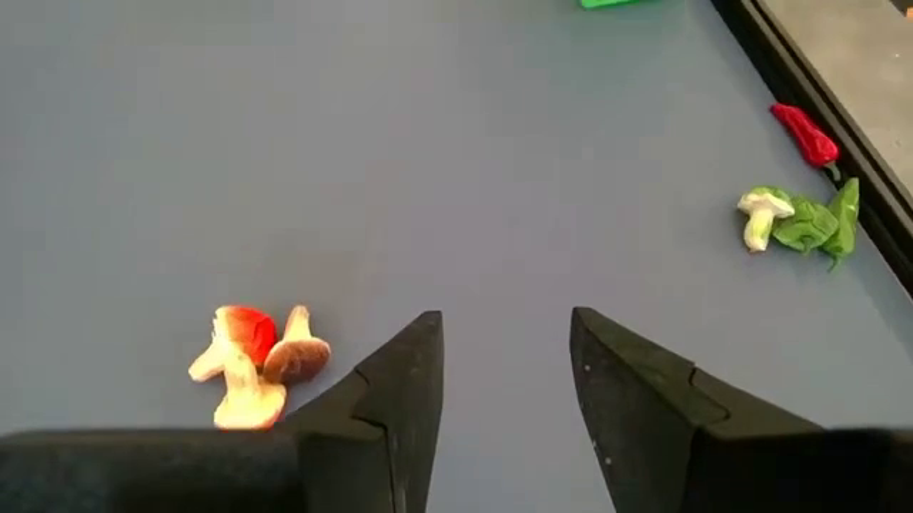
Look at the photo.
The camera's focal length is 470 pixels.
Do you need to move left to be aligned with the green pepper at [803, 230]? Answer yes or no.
No
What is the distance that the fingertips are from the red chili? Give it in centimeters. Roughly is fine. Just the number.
29
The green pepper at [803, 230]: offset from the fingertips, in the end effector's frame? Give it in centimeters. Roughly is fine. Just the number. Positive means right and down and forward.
[18, 2, 15]
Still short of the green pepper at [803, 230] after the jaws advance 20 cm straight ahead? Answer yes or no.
No
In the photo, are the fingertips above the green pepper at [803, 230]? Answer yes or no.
No
